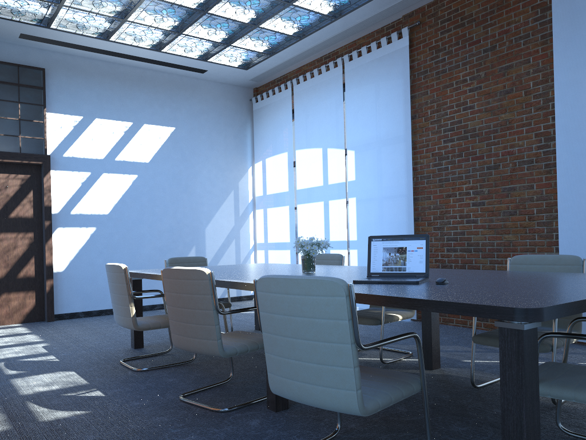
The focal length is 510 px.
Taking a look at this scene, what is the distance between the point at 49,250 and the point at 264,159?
153 inches

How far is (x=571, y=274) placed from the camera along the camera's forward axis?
3.26m

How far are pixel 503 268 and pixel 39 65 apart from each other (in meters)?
6.95

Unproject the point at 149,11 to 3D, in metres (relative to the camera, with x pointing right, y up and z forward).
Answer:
(-1.80, 2.88, 6.38)

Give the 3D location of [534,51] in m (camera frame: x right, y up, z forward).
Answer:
(2.50, 1.95, 5.26)

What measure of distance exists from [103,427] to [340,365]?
1732 millimetres

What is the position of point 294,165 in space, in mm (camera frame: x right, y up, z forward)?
(26, 1379, 9337)

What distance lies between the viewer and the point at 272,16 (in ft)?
21.7

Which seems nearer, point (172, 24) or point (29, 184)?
point (172, 24)

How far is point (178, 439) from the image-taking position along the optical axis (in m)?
2.79

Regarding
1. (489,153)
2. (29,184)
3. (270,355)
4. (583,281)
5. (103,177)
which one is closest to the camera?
(270,355)

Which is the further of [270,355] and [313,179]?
[313,179]

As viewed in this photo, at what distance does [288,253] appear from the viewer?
8692 millimetres

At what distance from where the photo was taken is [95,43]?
7320 mm

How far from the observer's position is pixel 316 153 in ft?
26.4

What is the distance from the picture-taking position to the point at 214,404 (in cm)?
338

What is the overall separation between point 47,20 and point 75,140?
1.77 meters

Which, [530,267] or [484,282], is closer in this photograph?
[484,282]

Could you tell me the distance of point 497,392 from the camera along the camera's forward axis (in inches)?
136

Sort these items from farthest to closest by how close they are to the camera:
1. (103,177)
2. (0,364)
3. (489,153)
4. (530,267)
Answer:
(103,177) > (489,153) > (0,364) > (530,267)

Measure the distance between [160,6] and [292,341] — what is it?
5501mm

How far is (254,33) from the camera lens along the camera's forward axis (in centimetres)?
715

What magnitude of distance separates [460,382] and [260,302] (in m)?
2.11
